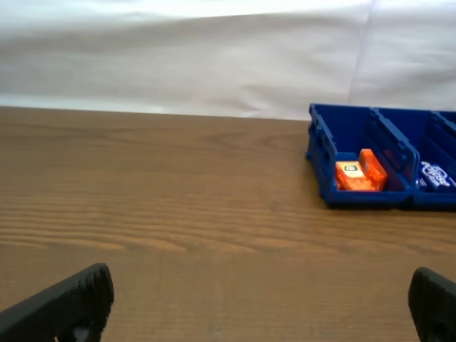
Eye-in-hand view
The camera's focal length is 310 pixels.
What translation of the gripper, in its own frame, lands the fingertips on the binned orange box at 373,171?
13.5cm right, 10.3cm down and 29.4cm forward.

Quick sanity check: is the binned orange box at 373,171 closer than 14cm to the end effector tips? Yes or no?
No.

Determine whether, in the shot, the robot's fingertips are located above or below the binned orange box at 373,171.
Below.

